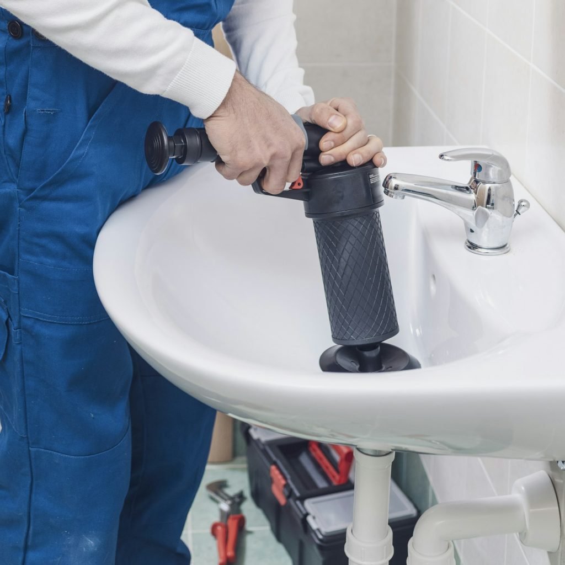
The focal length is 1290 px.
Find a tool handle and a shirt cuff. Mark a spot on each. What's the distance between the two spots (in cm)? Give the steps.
Tool handle: pixel (204, 149), depth ~ 129.2 cm
Shirt cuff: pixel (202, 80), depth ~ 127.2 cm
Gap in the image plane ~ 6.7 cm
Depth gap = 129.2 - 127.2 = 2.0 cm
Distance = sqrt(gap in the image plane**2 + depth gap**2) = sqrt(6.7**2 + 2.0**2) = 7.0 cm
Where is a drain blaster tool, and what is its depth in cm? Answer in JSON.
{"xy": [335, 239], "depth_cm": 132.3}
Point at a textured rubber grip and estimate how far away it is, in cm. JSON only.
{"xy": [356, 278], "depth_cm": 132.1}
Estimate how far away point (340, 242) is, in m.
1.32
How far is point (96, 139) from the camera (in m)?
1.38
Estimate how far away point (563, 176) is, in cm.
137.5
